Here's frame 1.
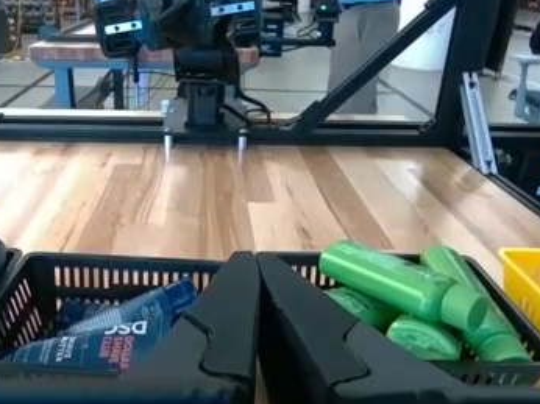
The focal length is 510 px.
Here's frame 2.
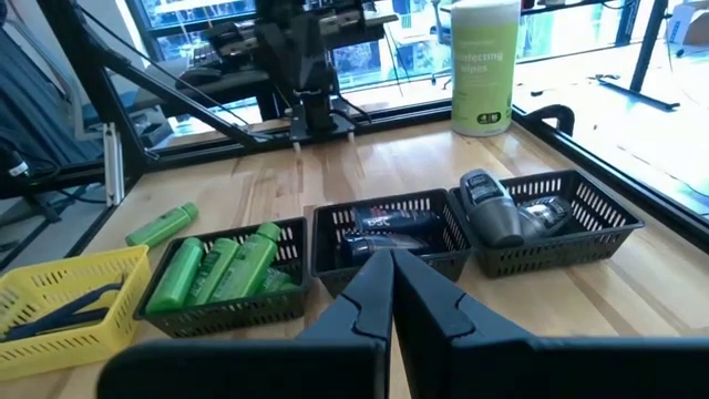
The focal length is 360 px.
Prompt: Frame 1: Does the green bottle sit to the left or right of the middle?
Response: right

